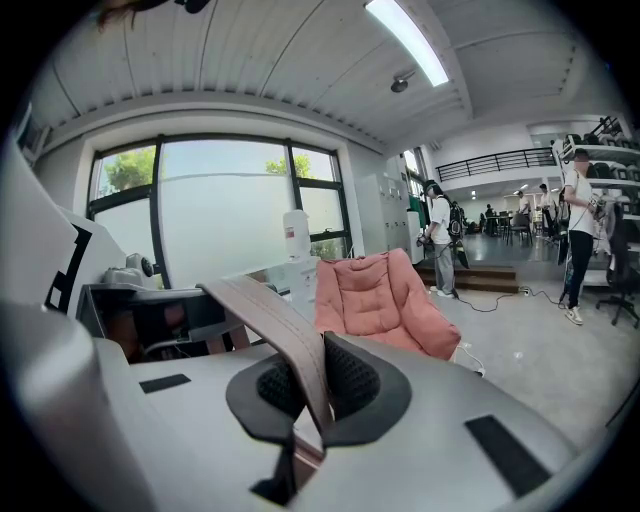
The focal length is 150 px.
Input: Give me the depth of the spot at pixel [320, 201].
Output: Depth: 2.30m.
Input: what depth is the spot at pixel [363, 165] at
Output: The camera is 2.47m from the spot at pixel [363, 165].
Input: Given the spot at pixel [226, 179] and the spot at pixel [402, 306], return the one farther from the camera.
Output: I'd go with the spot at pixel [226, 179].
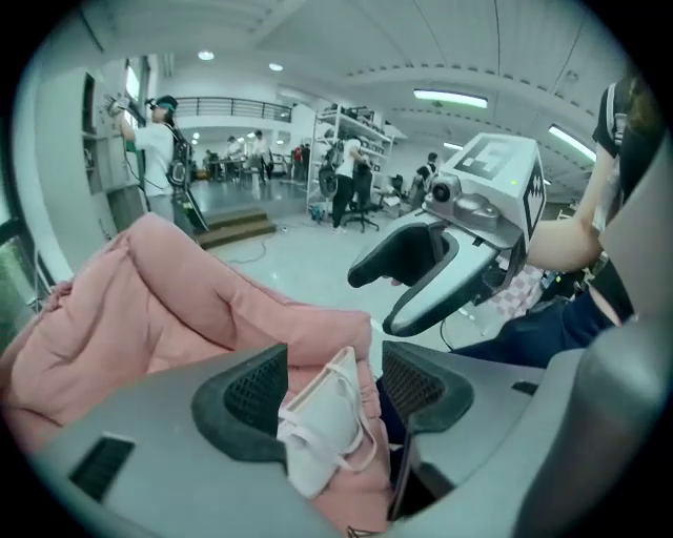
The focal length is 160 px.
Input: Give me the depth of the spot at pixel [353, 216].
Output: Depth: 3.02m.
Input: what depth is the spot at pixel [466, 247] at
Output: The camera is 0.10m from the spot at pixel [466, 247].
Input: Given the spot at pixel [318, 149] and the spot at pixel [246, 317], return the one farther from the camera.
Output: I'd go with the spot at pixel [318, 149].
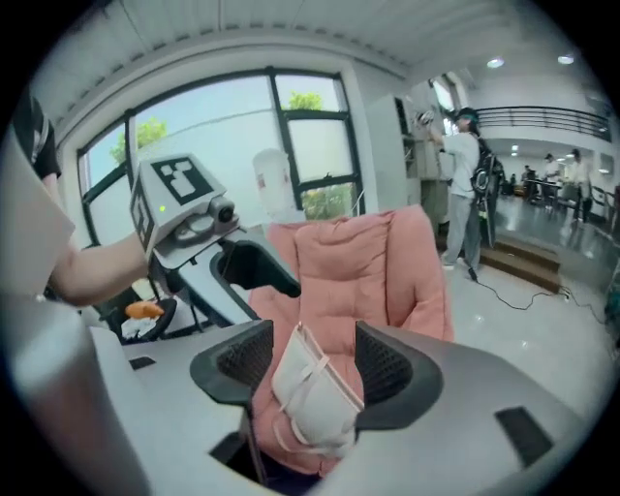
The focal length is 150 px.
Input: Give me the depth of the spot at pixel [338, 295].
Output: Depth: 0.55m.
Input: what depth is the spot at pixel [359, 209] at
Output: The camera is 2.01m from the spot at pixel [359, 209].
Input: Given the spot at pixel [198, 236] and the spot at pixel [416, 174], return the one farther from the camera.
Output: I'd go with the spot at pixel [416, 174].
